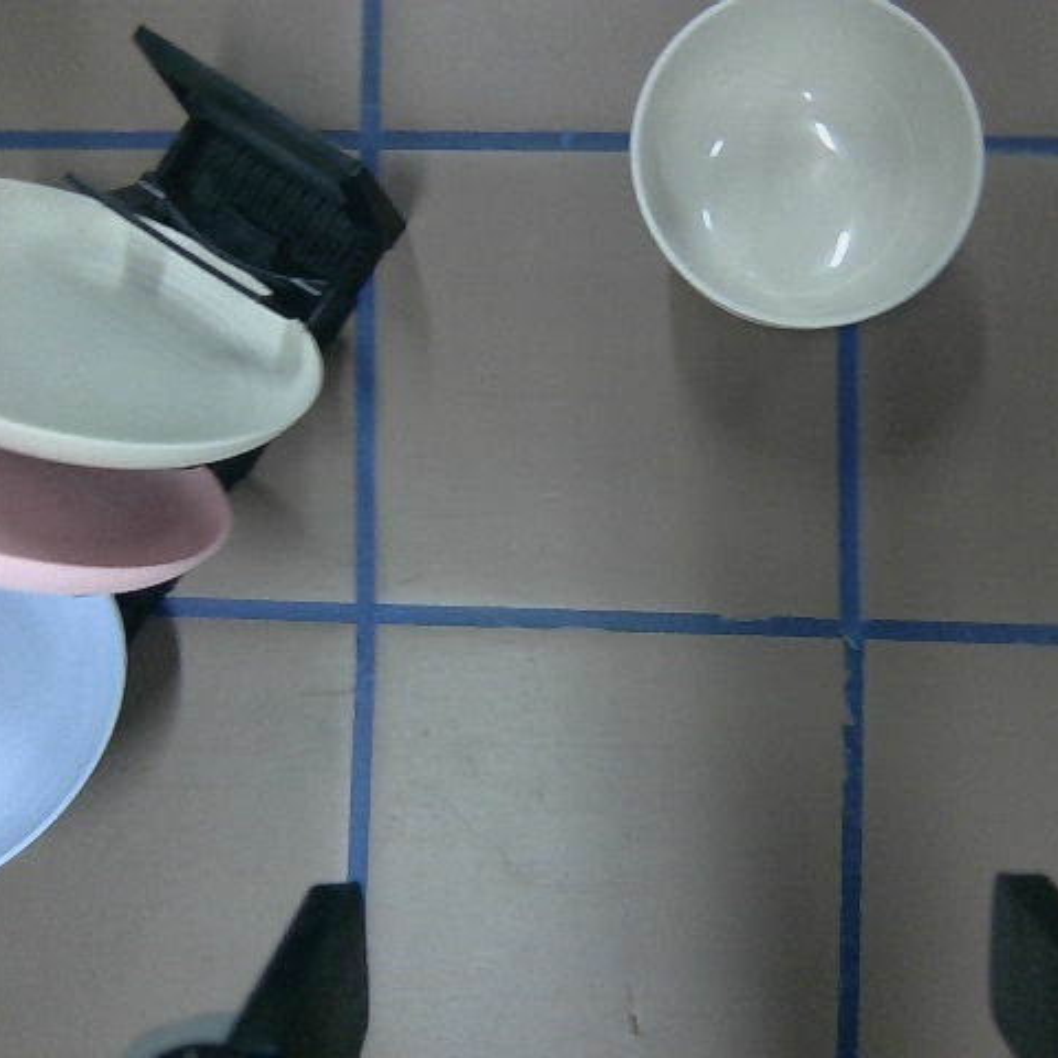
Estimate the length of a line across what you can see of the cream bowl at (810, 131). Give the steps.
Physical span: about 14.8 cm
Opposite edges: (631, 164), (981, 164)
Apparent span = 981 - 631 = 350 px
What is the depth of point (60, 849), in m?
0.51
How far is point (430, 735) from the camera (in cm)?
50.3
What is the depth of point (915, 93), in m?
0.45
